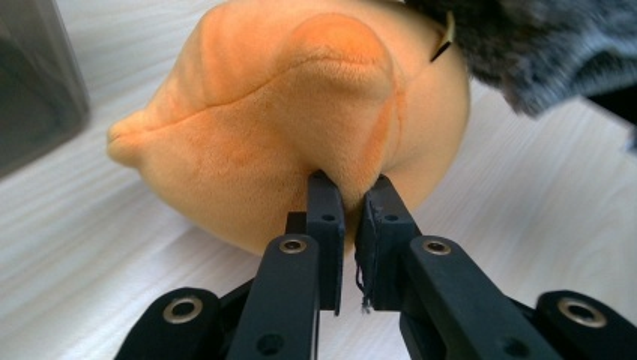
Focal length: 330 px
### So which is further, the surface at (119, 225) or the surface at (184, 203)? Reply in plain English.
Probably the surface at (119, 225).

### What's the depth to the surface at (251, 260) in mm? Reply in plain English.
Depth: 164 millimeters.

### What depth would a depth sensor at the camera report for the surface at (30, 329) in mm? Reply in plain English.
131 millimeters or so.

